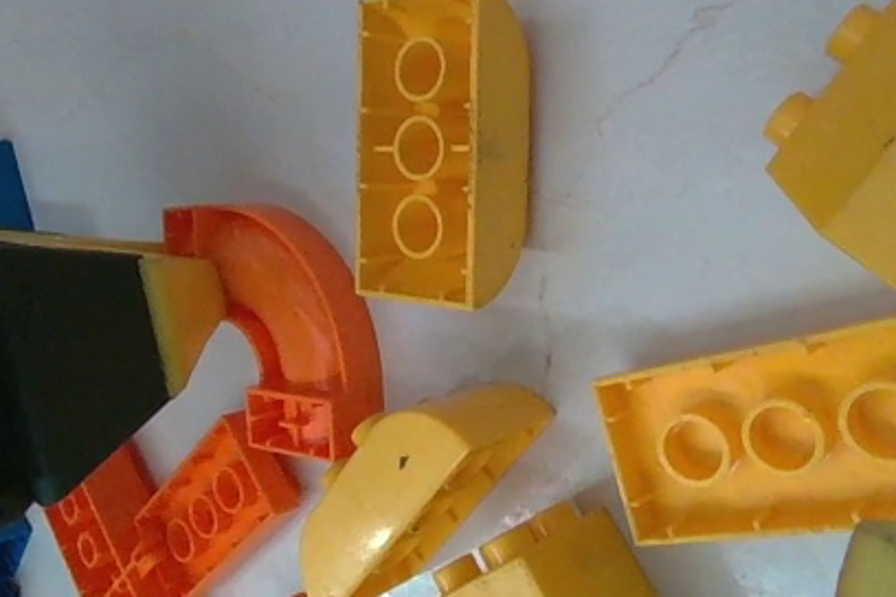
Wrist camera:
do i go right to grab the long orange plastic brick located at (233,490)?
=> No
Say whether the arm needs to shift left or right to align with the yellow brick located at (877,420).
=> Right
Along the direction of approach, how far does the yellow brick located at (877,420) lie ahead of the tips, in m?
=> 0.041 m
